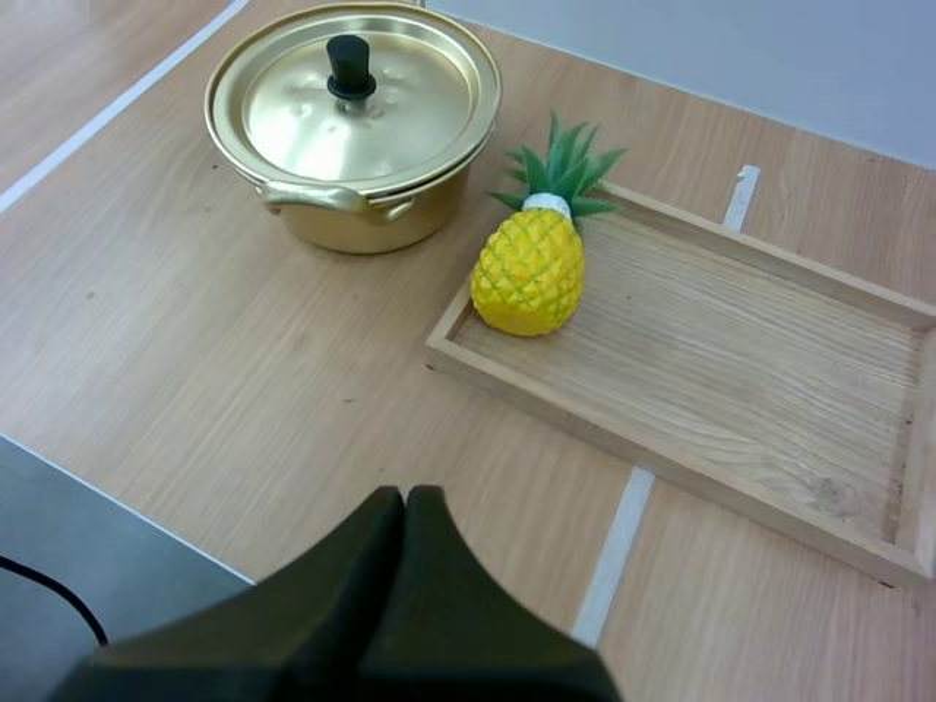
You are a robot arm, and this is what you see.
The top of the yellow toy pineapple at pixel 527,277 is 6.9 cm above the table.
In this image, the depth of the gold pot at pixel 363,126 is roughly 31.1 cm.
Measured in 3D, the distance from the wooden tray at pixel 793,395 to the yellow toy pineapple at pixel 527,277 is 16.6 cm.
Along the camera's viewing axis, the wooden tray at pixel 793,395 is 31.1 cm out.
